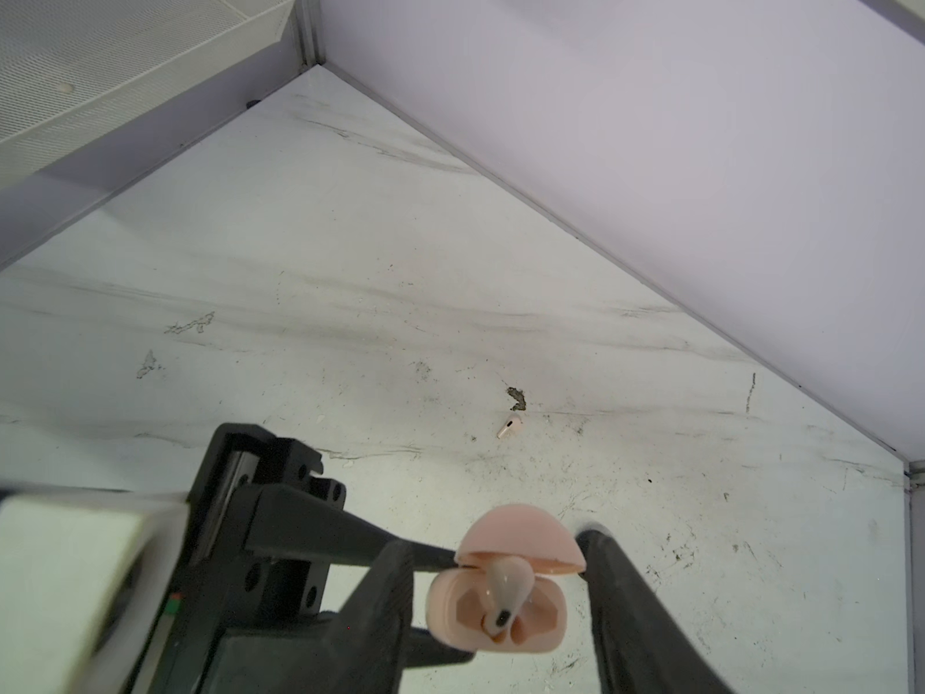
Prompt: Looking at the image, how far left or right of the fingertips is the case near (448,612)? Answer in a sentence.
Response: Measured sideways from the fingers, the position of the case near (448,612) is 16 millimeters left.

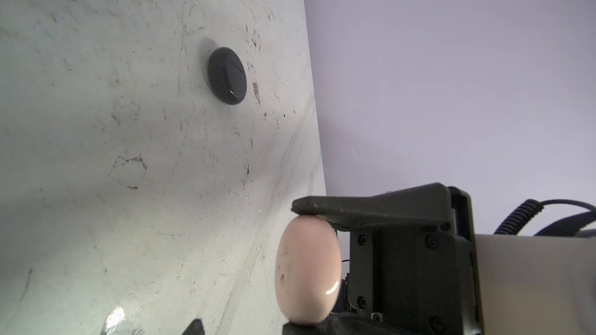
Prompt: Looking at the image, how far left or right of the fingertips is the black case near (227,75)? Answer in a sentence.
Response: Measured sideways from the fingers, the position of the black case near (227,75) is 40 millimeters left.

